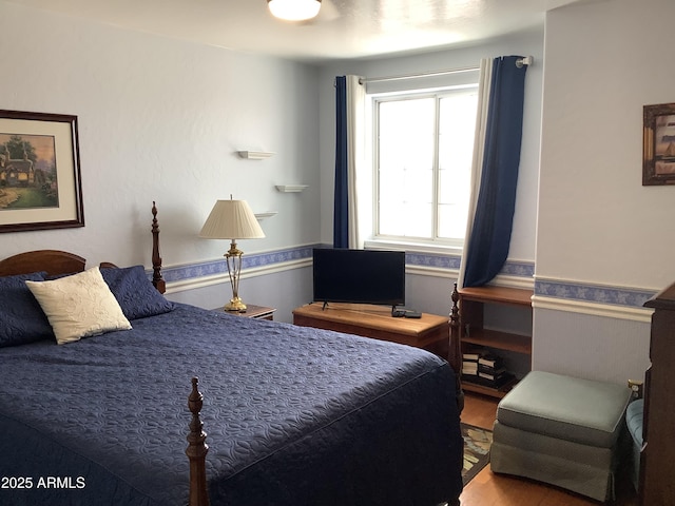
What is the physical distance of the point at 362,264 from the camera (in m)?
4.20

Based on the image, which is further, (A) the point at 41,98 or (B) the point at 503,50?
(B) the point at 503,50

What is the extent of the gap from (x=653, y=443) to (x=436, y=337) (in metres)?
2.13

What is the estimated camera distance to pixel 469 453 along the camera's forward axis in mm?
3088

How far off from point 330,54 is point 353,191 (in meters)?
1.07

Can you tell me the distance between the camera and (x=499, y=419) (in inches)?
111

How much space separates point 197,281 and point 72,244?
924 millimetres

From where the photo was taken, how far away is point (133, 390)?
2096 millimetres

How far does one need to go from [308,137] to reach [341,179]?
0.48 m

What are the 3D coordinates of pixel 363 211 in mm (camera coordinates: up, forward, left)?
(345, 4652, -214)

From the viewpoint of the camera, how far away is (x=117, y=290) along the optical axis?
3090 mm

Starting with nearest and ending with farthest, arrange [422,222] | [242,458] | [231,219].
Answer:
1. [242,458]
2. [231,219]
3. [422,222]

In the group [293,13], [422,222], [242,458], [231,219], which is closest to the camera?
[242,458]

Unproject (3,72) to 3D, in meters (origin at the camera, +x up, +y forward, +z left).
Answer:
(0.94, 2.94, 1.74)

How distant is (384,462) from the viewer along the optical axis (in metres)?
2.07

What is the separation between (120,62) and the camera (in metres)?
3.43

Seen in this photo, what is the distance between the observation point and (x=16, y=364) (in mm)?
2393

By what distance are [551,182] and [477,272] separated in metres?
0.95

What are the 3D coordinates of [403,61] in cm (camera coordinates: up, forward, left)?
(149, 436, -51)

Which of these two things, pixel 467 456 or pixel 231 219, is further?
pixel 231 219

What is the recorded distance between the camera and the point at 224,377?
7.30 ft

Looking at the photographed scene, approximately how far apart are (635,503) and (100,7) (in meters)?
3.64

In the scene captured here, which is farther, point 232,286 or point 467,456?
point 232,286
